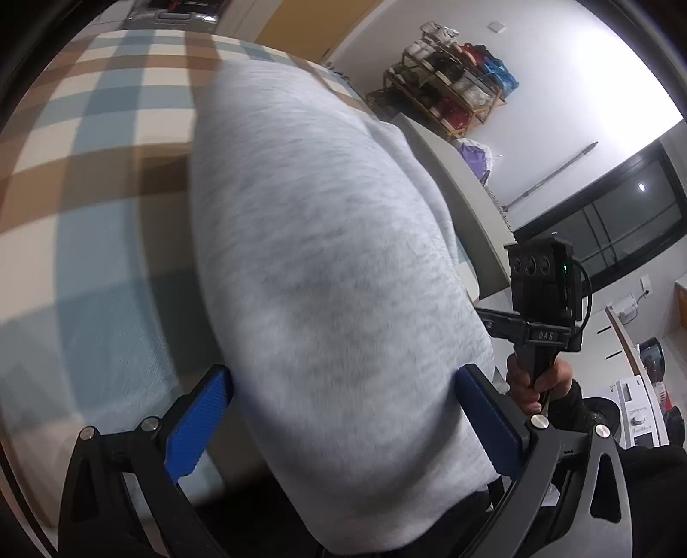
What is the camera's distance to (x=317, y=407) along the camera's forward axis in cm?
9.5

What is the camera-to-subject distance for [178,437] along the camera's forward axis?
0.063 metres

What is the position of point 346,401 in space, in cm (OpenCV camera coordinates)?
(0.2, 4.2, 9.5)

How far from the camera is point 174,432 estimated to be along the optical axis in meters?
0.063

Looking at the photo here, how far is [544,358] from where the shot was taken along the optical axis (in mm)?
245

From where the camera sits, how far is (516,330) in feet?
0.790

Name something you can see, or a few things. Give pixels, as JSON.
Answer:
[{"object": "shoe rack", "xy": [447, 82]}, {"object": "dark window", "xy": [601, 232]}, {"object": "large light-grey sweatshirt", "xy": [326, 241]}, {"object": "washing machine", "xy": [640, 412]}]

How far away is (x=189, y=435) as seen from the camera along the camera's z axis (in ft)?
0.234

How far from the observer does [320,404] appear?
95mm

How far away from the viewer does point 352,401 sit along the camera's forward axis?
0.095m
